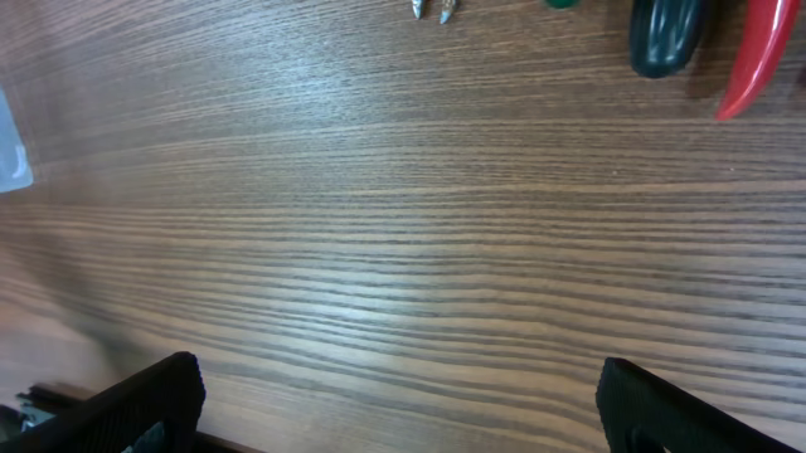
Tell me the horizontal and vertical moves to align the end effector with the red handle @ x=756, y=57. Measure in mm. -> 117 mm right and 66 mm up
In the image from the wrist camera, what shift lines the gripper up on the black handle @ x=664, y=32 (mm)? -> 91 mm right and 74 mm up
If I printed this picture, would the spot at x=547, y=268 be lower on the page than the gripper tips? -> no
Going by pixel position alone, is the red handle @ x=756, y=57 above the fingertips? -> yes
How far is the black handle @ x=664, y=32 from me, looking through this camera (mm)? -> 139 mm
